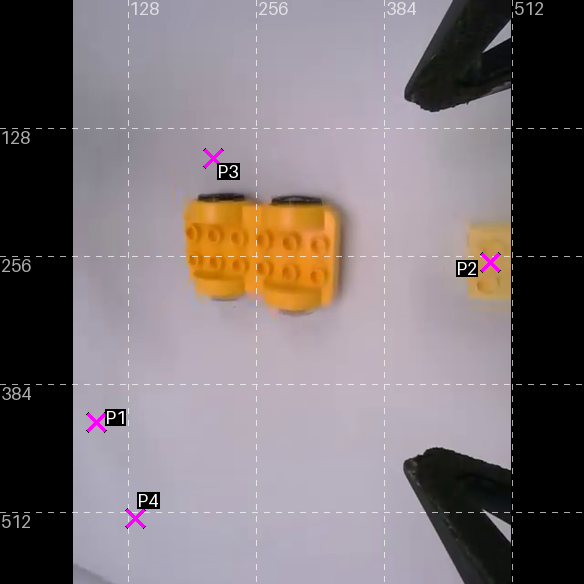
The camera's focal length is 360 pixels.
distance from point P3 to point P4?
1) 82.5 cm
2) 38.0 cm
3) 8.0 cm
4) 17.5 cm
2)

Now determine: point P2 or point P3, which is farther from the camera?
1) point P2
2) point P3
2)

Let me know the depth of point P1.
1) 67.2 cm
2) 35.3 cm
2)

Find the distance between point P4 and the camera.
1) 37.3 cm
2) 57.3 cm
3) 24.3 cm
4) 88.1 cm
1)

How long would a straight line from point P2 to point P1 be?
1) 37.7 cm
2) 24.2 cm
1)

